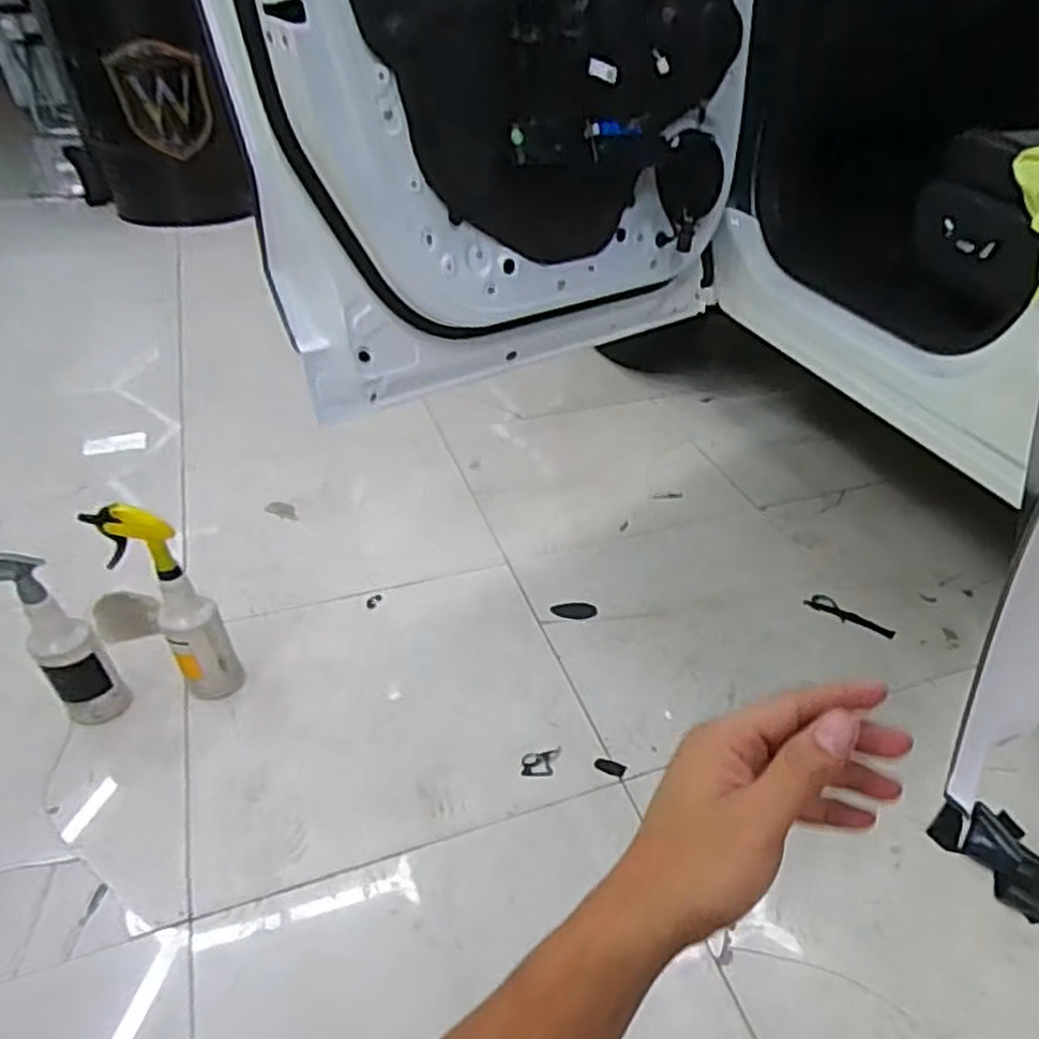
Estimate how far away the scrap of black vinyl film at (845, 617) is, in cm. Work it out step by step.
Edge pixels: (808, 597), (896, 635)
Actual size ≈ 18.7 cm
Size in the image = √((896 - 808)² + (635 - 597)²) = 96 px
Focal length ≈ 760 px
Depth = focal length × actual size / size in the image = 760 × 18.7 / 96 = 148.0 cm
